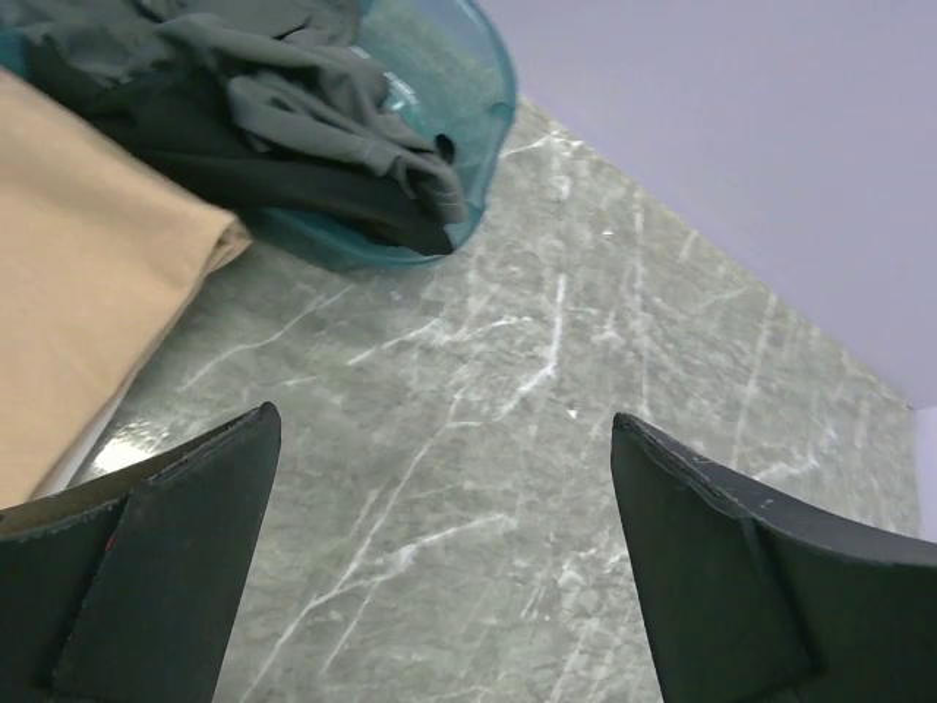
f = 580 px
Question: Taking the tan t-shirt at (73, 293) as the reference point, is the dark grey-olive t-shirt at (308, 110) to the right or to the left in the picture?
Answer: right

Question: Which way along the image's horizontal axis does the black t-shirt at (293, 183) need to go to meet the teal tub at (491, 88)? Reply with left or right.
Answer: right

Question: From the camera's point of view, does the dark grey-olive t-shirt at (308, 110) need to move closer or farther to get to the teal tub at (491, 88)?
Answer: farther

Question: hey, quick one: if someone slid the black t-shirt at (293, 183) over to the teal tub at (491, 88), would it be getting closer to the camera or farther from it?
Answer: farther

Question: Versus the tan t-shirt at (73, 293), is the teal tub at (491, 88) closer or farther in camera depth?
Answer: farther

